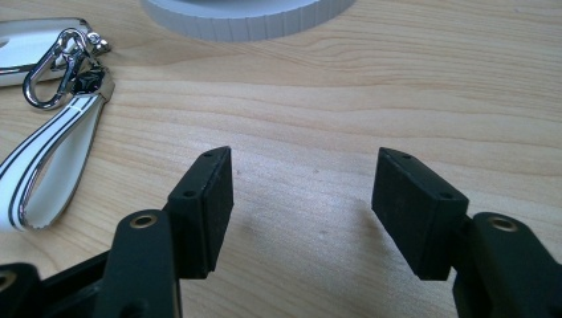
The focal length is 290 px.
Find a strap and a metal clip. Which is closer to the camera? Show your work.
Strap: pixel (32, 204), depth ≈ 11.1 cm
Metal clip: pixel (77, 45), depth ≈ 14.8 cm
Depths: 11.1 < 14.8
Answer: strap
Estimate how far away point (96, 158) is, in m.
0.135
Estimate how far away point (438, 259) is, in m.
0.071
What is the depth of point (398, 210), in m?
0.082
